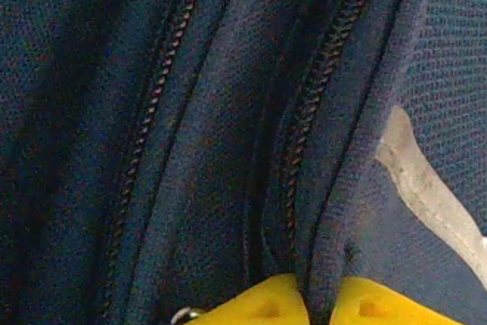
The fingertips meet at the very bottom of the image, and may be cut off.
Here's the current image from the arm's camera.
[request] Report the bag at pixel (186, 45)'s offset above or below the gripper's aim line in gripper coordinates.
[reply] up: 0.038 m
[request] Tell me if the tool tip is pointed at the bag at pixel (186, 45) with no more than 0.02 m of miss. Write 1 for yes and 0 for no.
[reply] 0
